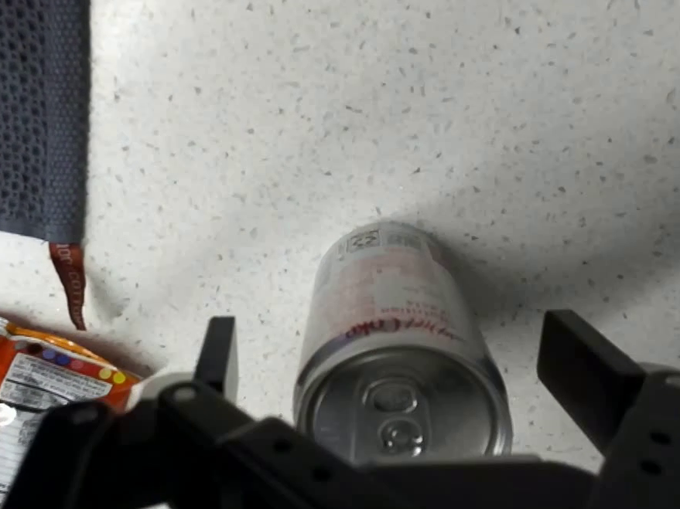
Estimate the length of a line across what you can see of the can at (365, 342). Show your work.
Real span ≈ 4.7 cm
Endpoints: (302, 347), (482, 335)
Apparent span = √((482 − 302)² + (347 − 335)²) = 180 px
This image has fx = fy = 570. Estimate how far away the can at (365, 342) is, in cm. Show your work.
Depth = focal length × real span / apparent span = 570 × 4.7 / 180 = 14.9 cm
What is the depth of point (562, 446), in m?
0.25
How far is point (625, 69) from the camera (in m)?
0.19
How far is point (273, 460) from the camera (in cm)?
8.9
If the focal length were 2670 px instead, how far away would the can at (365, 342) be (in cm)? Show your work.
Depth = focal length × real span / apparent span = 2670 × 4.7 / 180 = 69.7 cm
